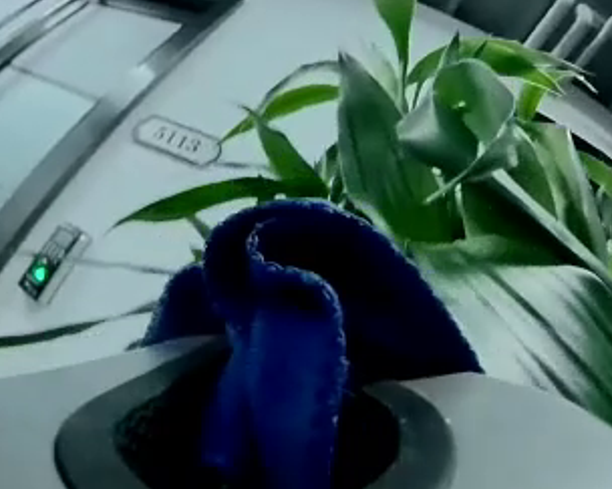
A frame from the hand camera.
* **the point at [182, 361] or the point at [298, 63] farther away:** the point at [298, 63]
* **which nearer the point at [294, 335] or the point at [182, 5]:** the point at [294, 335]
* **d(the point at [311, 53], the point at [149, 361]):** 1.184m
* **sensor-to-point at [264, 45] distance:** 0.971m
